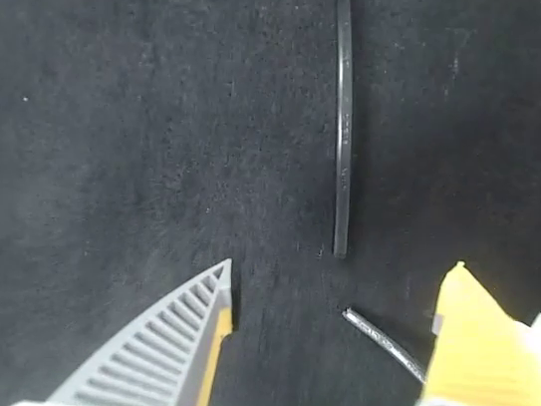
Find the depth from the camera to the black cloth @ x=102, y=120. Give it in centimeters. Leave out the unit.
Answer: 16.0
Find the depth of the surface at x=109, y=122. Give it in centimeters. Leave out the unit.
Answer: 16.1
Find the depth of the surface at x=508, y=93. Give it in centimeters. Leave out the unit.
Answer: 16.6
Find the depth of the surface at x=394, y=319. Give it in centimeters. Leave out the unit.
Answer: 17.5
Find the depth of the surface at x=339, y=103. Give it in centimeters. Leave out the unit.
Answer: 16.4
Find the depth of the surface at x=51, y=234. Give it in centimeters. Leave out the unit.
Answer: 16.5
